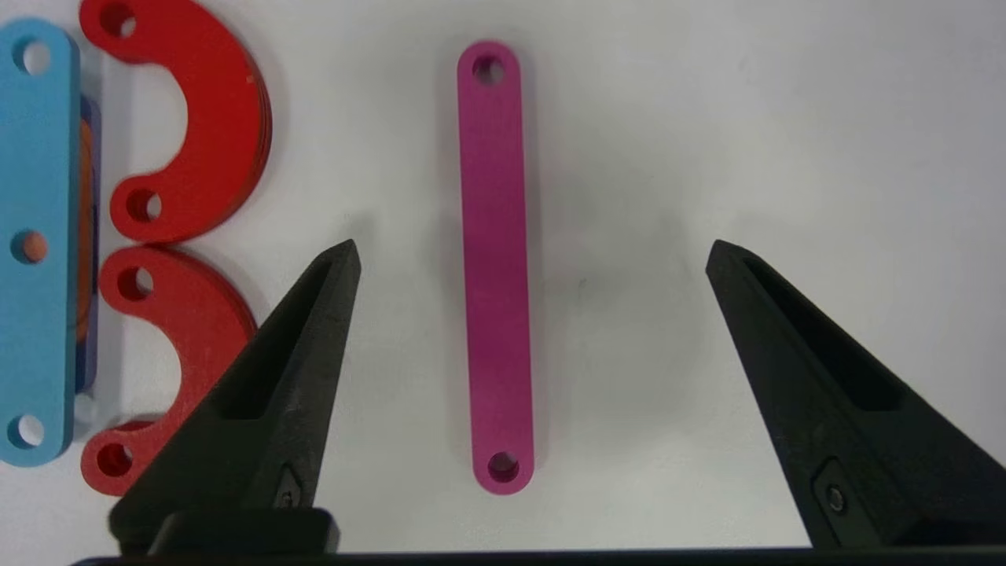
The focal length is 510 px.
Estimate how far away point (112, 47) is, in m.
0.14
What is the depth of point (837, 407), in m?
0.08
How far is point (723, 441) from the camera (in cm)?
15.6
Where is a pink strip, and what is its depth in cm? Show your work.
Pixel: (487, 65)
Edge pixels: (487, 41), (504, 493)
Apparent size = √((504 - 487)² + (493 - 41)²) = 452 px
Actual size ≈ 12.9 cm
Depth = focal length · actual size / apparent size = 510 · 12.9 / 452 = 14.6 cm
